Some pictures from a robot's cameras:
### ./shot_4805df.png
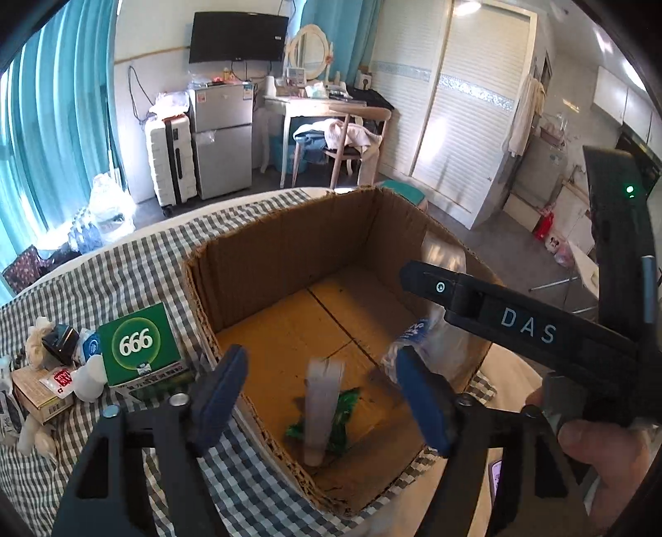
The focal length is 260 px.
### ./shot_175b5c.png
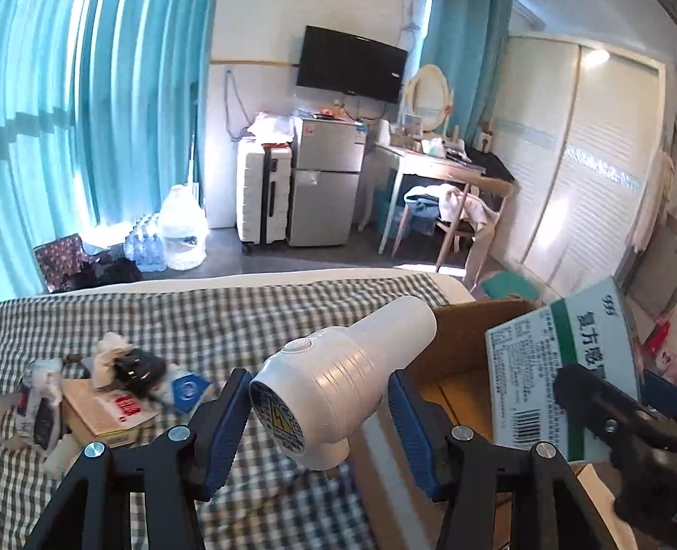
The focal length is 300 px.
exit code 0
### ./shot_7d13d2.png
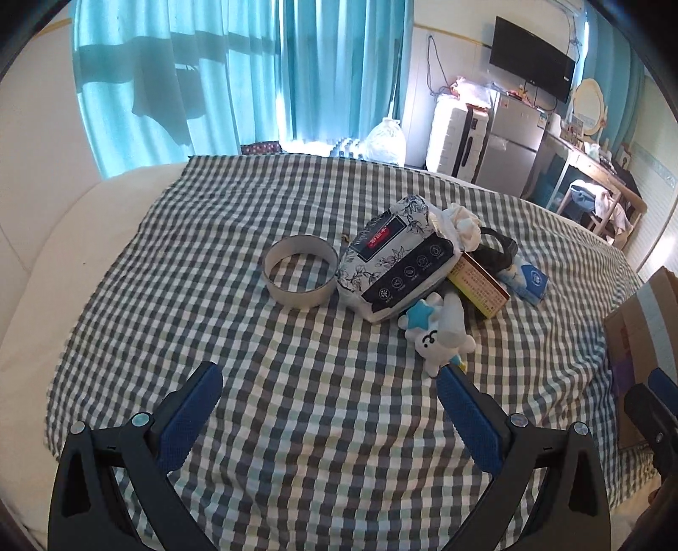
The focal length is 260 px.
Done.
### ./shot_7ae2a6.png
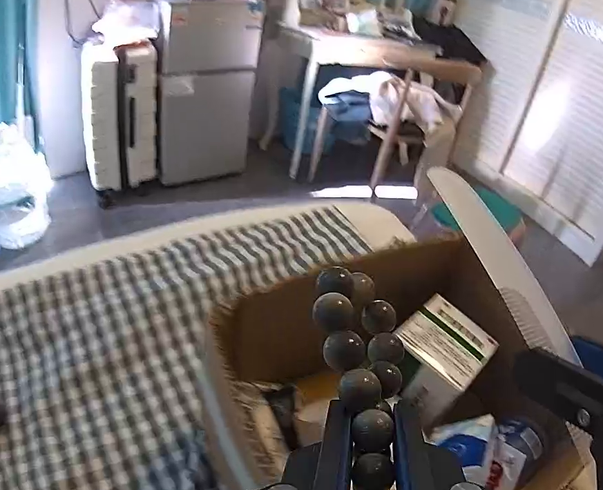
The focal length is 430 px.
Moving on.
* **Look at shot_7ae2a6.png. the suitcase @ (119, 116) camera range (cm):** 156.8
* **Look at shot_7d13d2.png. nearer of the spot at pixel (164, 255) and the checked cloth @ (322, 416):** checked cloth @ (322, 416)
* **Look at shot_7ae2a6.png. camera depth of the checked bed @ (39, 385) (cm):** 35.9
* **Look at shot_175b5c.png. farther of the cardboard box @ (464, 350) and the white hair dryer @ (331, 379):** cardboard box
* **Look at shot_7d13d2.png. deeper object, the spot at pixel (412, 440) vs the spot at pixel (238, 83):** spot at pixel (238, 83)
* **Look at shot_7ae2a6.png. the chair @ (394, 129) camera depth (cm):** 170.3
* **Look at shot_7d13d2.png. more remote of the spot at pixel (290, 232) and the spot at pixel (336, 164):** spot at pixel (336, 164)
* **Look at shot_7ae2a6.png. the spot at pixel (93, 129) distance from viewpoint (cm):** 150.8
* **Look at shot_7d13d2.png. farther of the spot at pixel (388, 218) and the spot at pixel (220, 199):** spot at pixel (220, 199)
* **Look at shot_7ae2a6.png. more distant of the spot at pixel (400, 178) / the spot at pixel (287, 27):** spot at pixel (400, 178)
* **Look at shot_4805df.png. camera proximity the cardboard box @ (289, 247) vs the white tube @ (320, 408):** white tube
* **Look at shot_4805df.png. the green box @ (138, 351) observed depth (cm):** 20.4
